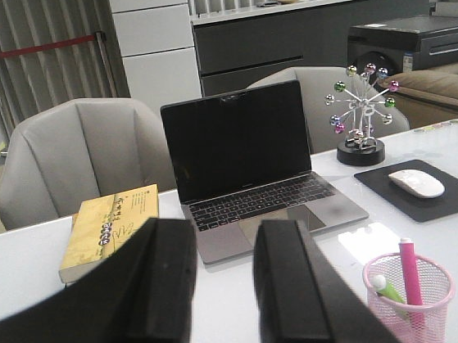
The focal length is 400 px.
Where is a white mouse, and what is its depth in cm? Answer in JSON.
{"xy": [417, 182], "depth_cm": 76.0}
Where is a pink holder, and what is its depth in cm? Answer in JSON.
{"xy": [417, 324], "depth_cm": 41.1}
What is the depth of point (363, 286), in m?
0.561
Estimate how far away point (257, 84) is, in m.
1.140
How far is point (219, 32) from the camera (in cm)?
338.2
